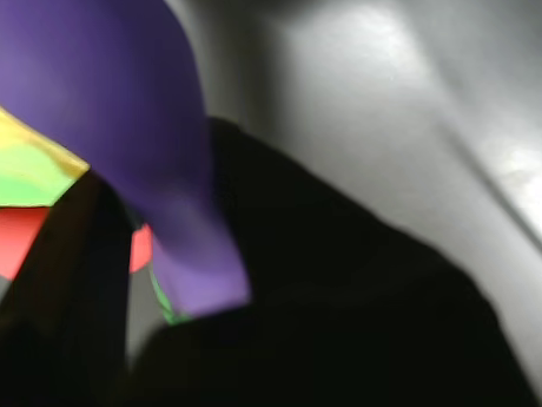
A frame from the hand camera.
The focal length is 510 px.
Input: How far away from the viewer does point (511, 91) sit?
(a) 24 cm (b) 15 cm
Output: b
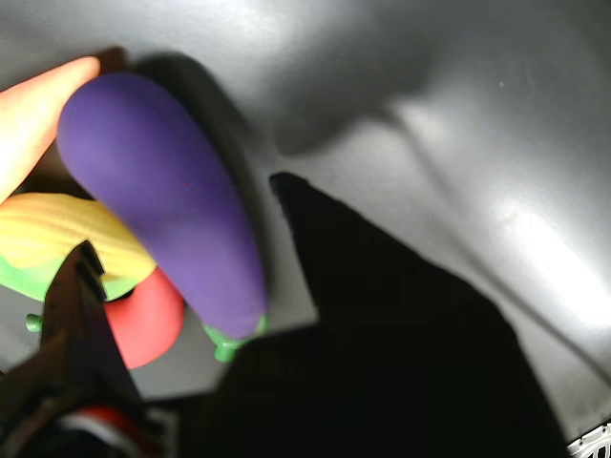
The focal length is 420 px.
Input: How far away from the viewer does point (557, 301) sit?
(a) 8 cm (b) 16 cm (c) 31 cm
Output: b
